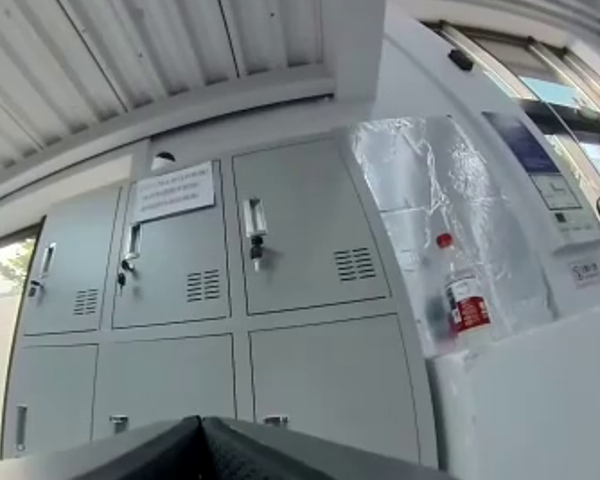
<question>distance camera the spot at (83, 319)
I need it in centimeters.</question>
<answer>45.0 cm</answer>
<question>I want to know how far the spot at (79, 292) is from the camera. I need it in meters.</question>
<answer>0.484 m</answer>
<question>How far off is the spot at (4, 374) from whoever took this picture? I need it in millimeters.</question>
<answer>927 mm</answer>
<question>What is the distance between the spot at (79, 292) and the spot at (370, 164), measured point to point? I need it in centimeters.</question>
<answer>82.2 cm</answer>
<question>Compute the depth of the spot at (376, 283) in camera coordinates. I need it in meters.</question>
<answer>0.519 m</answer>
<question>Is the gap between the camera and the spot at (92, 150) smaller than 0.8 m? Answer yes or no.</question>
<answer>no</answer>
